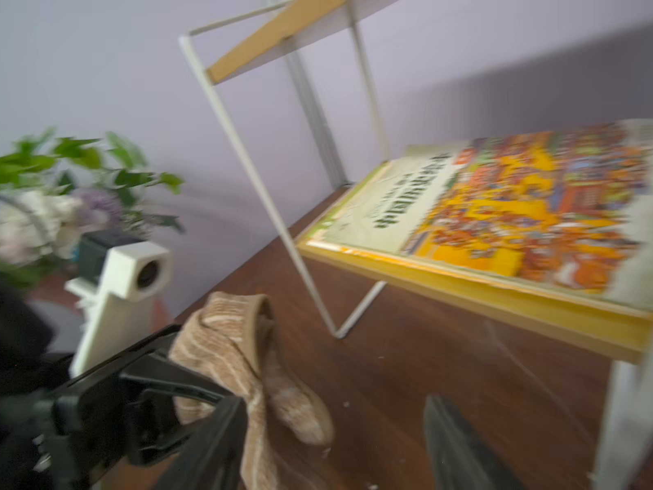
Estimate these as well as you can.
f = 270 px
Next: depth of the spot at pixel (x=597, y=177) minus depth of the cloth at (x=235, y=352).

Estimated 2.7 cm.

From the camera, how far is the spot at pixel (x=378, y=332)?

It's roughly 39.6 cm from the lens.

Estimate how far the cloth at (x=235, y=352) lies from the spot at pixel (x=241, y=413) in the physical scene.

Around 8.3 cm, point to point.

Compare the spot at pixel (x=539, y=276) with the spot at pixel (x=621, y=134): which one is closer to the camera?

The spot at pixel (x=539, y=276) is in front.

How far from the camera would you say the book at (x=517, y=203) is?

Approximately 21.2 cm.

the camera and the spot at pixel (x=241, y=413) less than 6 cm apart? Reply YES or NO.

NO

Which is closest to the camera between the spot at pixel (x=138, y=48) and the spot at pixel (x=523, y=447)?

Closer: the spot at pixel (x=523, y=447)

